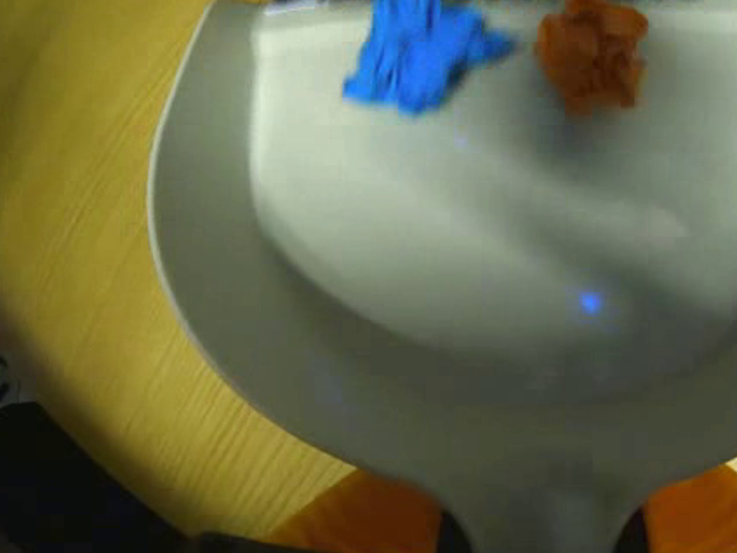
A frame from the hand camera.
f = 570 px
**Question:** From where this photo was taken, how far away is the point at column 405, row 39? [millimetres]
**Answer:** 154 millimetres

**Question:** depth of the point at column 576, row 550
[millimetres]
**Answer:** 88 millimetres

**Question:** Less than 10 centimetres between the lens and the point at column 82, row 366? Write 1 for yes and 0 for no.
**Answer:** 0

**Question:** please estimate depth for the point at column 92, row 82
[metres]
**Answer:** 0.244 metres

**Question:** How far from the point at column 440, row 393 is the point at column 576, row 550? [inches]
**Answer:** 2.7 inches

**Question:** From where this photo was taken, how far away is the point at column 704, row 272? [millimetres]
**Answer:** 137 millimetres

